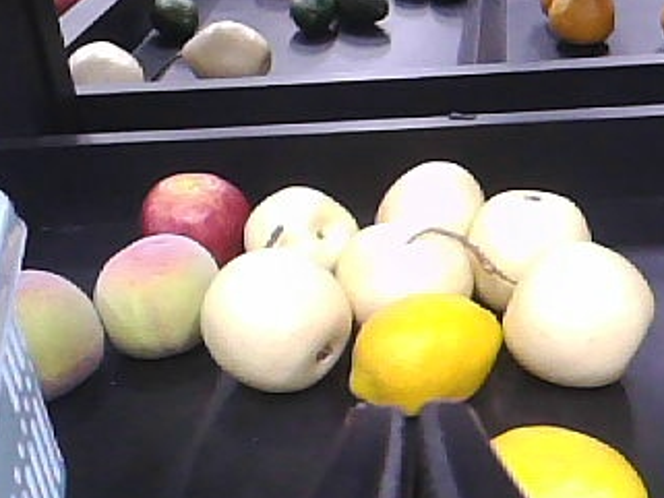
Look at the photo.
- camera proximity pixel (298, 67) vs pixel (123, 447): pixel (123, 447)
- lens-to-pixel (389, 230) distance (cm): 64
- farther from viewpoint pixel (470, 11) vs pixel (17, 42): pixel (470, 11)
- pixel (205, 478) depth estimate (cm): 55
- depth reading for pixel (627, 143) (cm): 77
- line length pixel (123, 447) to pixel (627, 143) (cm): 43
